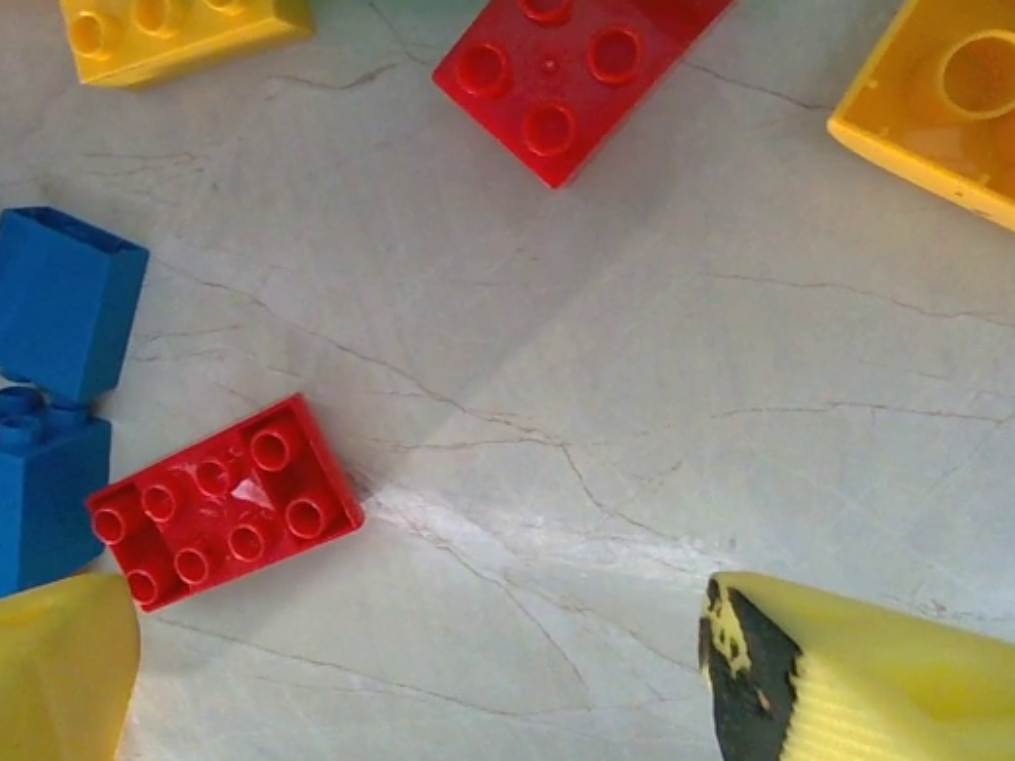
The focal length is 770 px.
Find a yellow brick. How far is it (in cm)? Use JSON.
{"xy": [180, 10], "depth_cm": 15.0}
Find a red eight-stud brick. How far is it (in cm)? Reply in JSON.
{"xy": [227, 502], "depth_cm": 17.0}
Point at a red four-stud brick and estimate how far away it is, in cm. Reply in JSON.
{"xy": [578, 36], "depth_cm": 13.1}
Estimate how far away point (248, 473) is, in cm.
16.7
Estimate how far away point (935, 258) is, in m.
0.14
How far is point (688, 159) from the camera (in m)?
0.15
